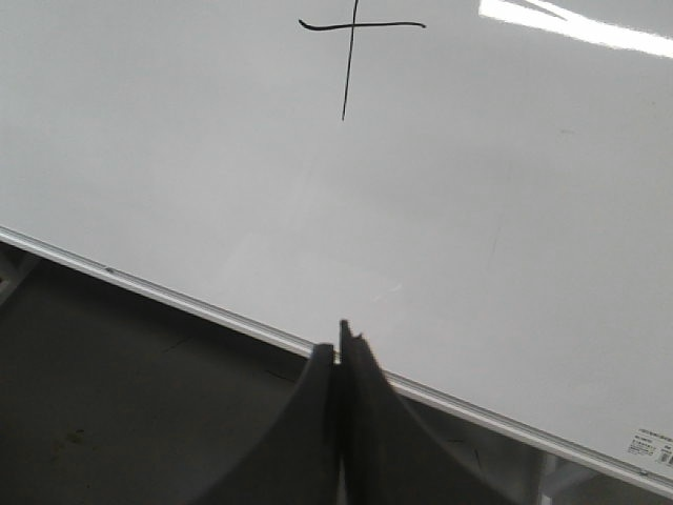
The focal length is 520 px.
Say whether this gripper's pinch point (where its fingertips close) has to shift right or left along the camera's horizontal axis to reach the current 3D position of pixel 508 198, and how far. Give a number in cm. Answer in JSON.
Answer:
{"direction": "right", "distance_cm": 12.8}

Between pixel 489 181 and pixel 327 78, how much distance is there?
146 millimetres

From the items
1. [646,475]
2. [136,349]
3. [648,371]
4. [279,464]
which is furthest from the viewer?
[136,349]

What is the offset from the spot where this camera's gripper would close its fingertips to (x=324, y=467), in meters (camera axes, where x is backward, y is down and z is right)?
(0.047, -0.001, -0.004)

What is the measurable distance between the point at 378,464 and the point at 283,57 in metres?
0.38

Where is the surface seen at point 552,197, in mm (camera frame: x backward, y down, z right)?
(-378, -31, 159)

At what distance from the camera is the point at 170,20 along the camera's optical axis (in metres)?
0.42

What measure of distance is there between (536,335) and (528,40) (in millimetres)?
224

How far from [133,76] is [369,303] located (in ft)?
0.94

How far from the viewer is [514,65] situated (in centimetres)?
35.6

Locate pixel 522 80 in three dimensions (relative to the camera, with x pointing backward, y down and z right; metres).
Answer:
(-0.357, -0.110, 0.129)

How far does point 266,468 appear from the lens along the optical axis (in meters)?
0.07

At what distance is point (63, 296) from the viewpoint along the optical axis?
50.85 inches

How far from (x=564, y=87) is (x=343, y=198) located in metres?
0.18

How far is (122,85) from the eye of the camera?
459 mm

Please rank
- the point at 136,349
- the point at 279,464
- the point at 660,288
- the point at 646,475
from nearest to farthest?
1. the point at 279,464
2. the point at 660,288
3. the point at 646,475
4. the point at 136,349

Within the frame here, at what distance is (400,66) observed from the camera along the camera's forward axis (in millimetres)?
379

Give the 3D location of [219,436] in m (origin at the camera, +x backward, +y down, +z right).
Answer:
(-1.124, 0.422, -0.246)

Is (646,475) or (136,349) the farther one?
(136,349)

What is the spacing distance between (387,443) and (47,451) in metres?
1.26

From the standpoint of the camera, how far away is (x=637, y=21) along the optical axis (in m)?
0.33

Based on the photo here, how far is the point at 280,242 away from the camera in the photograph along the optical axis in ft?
1.52

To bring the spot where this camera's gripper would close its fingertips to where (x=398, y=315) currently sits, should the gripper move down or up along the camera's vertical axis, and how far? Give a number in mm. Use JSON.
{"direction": "down", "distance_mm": 33}

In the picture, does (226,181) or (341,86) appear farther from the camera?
(226,181)

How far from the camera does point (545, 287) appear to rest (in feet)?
1.32

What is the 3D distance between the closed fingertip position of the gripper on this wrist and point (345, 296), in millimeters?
347
